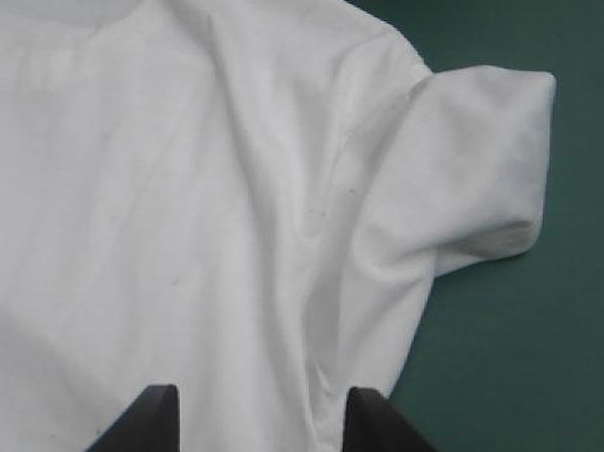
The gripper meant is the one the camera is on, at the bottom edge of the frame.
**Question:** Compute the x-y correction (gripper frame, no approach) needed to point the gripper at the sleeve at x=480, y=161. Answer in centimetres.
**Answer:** Go 9.8 centimetres to the right and 2.0 centimetres up.

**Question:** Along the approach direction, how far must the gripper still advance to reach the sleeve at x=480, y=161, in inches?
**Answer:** Still 6.7 inches.

